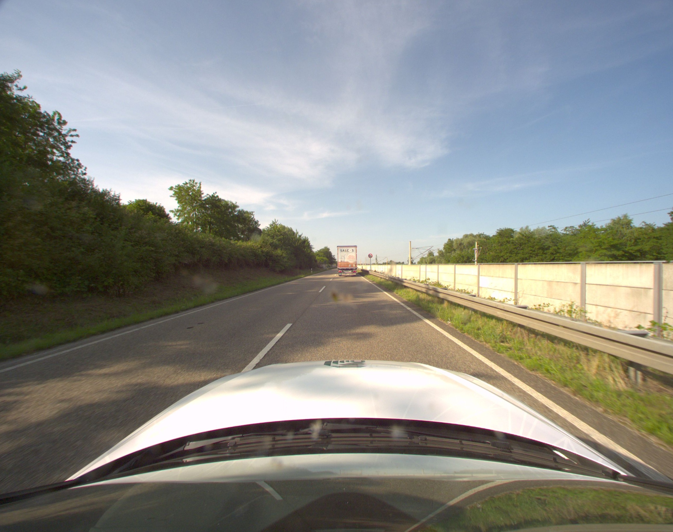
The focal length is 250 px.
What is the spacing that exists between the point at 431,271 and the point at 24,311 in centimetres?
3599

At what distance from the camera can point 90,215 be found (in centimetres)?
1025

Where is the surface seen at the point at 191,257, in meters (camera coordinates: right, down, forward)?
(-10.85, -0.49, 18.29)

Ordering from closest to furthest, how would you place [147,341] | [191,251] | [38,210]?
[147,341] → [38,210] → [191,251]

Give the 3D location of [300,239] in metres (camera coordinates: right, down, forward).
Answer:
(-9.20, -5.54, 56.35)

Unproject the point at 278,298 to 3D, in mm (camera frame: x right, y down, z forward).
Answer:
(-2913, 1587, 11805)

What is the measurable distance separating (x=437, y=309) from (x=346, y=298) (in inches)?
186

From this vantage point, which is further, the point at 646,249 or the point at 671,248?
the point at 646,249

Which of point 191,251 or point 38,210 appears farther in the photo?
point 191,251

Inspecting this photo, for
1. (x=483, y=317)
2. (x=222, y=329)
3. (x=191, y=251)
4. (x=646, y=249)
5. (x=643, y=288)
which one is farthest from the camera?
(x=646, y=249)

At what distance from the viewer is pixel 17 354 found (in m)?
4.35

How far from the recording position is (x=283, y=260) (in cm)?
3665

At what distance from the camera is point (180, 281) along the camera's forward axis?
15271 mm

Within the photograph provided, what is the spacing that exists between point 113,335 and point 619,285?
18.4 metres

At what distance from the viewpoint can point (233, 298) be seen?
40.1ft

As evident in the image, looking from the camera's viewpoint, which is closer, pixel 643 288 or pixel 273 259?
pixel 643 288

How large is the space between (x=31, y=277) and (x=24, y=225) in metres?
1.91

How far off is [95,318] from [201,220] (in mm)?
39623

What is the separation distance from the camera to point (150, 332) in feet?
19.3

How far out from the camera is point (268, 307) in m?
9.20

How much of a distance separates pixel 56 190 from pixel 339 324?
530 inches

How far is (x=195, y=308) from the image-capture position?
929 centimetres

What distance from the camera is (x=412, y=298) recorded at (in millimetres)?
10792
